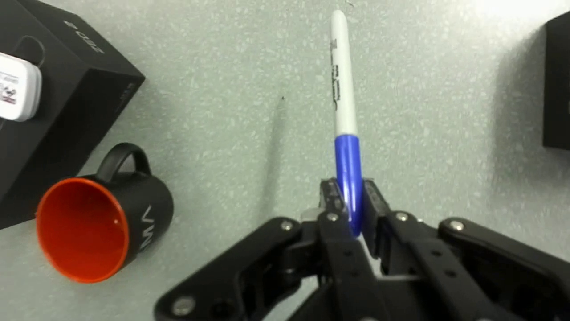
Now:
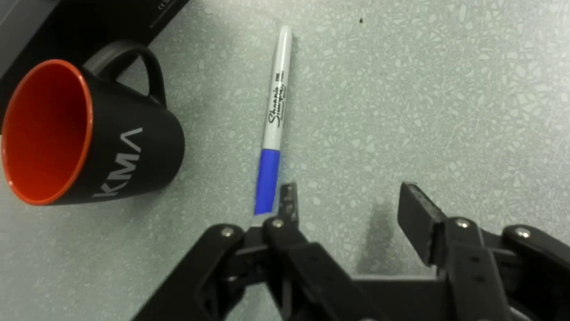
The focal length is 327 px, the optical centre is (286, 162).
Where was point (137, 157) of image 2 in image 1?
[152, 226]
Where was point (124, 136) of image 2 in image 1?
[143, 218]
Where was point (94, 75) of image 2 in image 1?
[107, 181]
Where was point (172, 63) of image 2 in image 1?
[141, 136]
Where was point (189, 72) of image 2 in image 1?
[159, 142]
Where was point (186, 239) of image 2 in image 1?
[193, 263]
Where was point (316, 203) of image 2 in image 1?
hidden
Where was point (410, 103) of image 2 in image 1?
[325, 149]
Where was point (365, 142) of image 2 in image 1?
[303, 177]
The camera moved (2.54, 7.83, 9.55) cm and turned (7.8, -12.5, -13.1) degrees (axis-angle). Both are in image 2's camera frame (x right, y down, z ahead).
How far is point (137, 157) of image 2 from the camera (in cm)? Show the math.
Same point in image 1: (152, 226)
Lens distortion: small
With the camera's turn undone = (152, 226) rotated by (-7.8, 12.5, 13.1) degrees = (211, 244)
Disparity in y = 244 − 157 = 87 px
Pixels from centre = 244 − 162 = 82 px
Depth = (focal length × move down − pixels from centre × move ahead) ÷ disparity = (327 × 7.83 − 82 × 9.55) ÷ 87 = (2560.41 − 783.1) ÷ 87 = 1777.31 ÷ 87 = 20.4 cm
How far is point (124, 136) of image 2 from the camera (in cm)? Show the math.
Same point in image 1: (143, 218)
Lens distortion: small
With the camera's turn undone = (143, 218) rotated by (-7.8, 12.5, 13.1) degrees = (206, 234)
Disparity in y = 234 − 136 = 98 px
Pixels from centre = 234 − 162 = 72 px
Depth = (focal length × move down − pixels from centre × move ahead) ÷ disparity = (327 × 7.83 − 72 × 9.55) ÷ 98 = (2560.41 − 687.6) ÷ 98 = 1872.81 ÷ 98 = 19.1 cm
